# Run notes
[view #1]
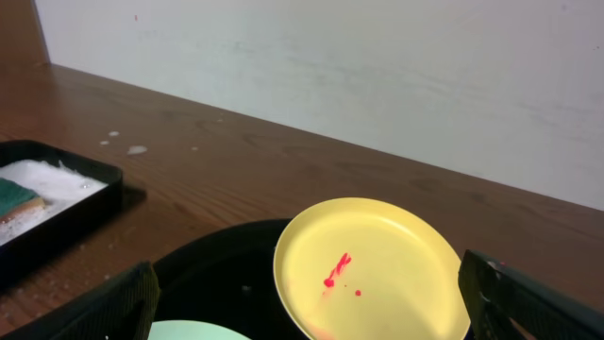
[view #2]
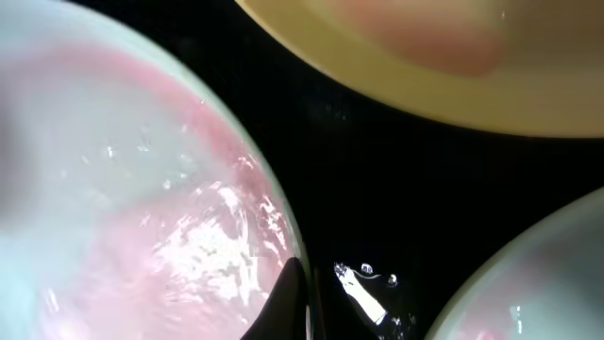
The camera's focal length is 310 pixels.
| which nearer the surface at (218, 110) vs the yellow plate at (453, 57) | The yellow plate at (453, 57). |
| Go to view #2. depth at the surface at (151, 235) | 4.4 in. |
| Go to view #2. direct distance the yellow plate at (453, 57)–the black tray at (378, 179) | 1.5 in. |
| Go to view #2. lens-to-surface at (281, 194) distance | 4.0 in. |
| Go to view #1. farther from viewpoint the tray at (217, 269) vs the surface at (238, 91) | The surface at (238, 91). |
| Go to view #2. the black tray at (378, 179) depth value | 3.6 in. |
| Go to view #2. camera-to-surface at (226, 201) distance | 4.1 in. |
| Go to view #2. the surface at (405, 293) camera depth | 3.9 in. |
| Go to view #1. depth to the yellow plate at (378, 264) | 12.4 in. |
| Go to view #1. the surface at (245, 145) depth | 21.8 in. |
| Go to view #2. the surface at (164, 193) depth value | 4.3 in. |
